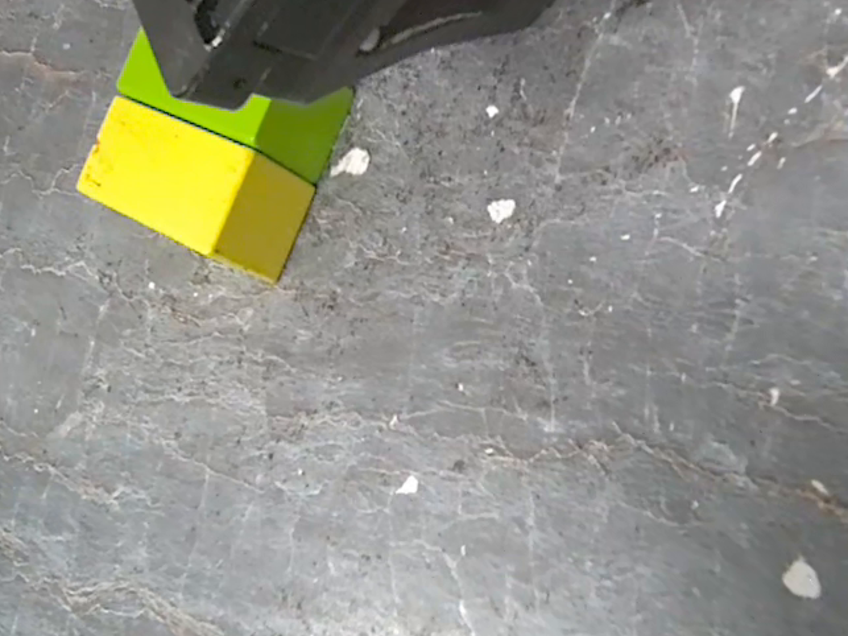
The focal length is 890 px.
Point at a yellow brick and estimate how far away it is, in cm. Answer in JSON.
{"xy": [170, 173], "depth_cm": 24.7}
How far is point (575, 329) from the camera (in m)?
0.221
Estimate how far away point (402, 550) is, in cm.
22.8
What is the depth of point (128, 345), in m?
0.281
